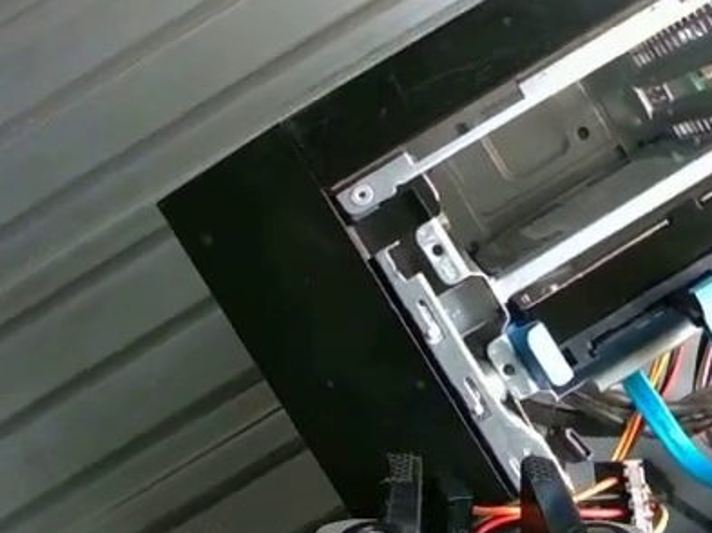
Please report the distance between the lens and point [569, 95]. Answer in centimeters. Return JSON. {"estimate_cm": 32.5}
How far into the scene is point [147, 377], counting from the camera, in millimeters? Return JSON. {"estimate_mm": 359}
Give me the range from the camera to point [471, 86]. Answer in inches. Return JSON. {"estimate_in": 6.3}
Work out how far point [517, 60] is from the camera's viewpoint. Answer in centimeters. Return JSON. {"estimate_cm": 15.9}
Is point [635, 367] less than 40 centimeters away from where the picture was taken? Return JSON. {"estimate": true}
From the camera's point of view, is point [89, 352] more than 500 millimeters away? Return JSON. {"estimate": false}
